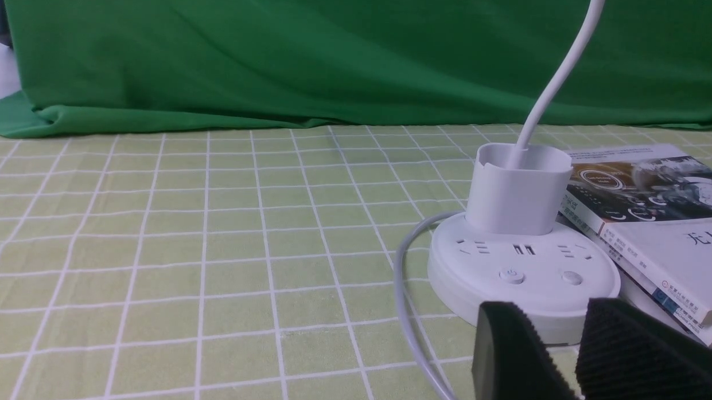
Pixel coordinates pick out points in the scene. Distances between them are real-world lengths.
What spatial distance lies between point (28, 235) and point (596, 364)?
42.5 centimetres

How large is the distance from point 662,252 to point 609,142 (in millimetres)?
317

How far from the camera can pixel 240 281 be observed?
14.66 inches

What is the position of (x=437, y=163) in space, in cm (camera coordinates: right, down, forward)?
(8.9, -4.1, 56.8)

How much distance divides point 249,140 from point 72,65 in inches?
8.04

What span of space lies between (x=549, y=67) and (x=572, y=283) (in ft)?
1.326

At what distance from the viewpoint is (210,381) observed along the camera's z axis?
0.965 feet

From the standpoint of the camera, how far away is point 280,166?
535mm

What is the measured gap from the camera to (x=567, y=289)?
0.343 m

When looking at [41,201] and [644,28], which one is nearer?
[41,201]

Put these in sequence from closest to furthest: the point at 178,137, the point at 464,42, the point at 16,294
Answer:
the point at 16,294 → the point at 178,137 → the point at 464,42

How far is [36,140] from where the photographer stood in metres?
0.547

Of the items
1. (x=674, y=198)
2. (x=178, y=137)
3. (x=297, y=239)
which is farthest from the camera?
(x=178, y=137)

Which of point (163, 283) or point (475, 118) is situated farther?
point (475, 118)

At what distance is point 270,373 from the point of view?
0.991 feet

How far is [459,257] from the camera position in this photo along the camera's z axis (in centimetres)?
36.6

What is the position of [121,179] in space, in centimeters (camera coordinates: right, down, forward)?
(-21.9, -1.9, 48.7)

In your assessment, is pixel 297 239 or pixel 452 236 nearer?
pixel 452 236

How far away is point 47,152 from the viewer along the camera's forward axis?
0.525 meters

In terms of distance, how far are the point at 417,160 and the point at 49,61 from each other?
413 mm

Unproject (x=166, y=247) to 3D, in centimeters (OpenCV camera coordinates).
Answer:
(-14.7, 3.7, 40.1)

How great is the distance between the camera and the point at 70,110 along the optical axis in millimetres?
558

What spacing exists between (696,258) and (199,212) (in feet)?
1.281
